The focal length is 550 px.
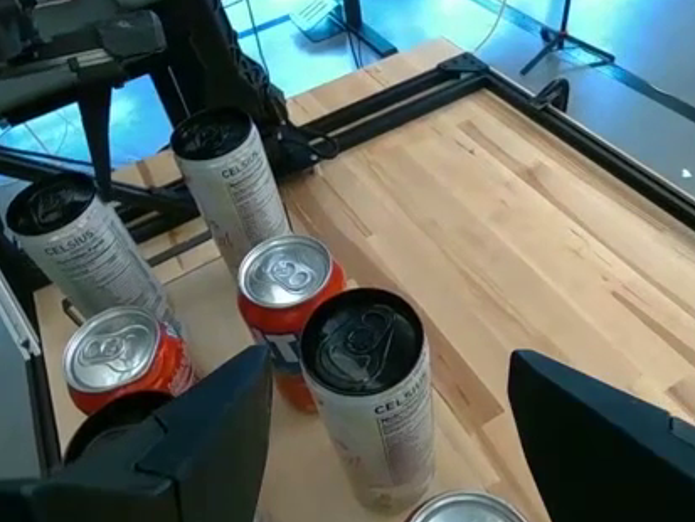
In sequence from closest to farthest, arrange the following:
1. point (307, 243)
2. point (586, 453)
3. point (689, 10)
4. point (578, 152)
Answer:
point (586, 453), point (307, 243), point (578, 152), point (689, 10)

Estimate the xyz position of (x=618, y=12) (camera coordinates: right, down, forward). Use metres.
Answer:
(1.347, -1.233, 2.704)

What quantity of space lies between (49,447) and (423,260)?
45.7 cm

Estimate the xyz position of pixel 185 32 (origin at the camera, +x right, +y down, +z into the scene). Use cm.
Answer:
(-17.5, -24.8, 60.0)

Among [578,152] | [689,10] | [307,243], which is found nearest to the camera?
[307,243]

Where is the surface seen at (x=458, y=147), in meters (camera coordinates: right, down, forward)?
(0.161, -0.164, 0.790)

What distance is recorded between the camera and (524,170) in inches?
29.03

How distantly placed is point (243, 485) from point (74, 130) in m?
2.808

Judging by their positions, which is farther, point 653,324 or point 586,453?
point 653,324

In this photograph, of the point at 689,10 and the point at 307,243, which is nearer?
the point at 307,243

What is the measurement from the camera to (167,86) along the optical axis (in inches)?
62.44

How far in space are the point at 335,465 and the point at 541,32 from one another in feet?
9.144

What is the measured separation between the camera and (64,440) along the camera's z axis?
56.5 centimetres

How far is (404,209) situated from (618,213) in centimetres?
26.2

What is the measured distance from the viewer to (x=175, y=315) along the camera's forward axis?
1.519 feet

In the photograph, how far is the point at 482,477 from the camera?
48.1 centimetres

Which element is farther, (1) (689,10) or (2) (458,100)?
(1) (689,10)

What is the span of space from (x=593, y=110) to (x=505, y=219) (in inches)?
72.13

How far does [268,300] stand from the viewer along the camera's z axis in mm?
302

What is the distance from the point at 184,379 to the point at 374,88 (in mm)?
713

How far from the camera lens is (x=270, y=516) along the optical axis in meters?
0.339

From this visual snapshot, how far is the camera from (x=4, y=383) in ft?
5.614

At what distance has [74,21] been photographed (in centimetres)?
109.4
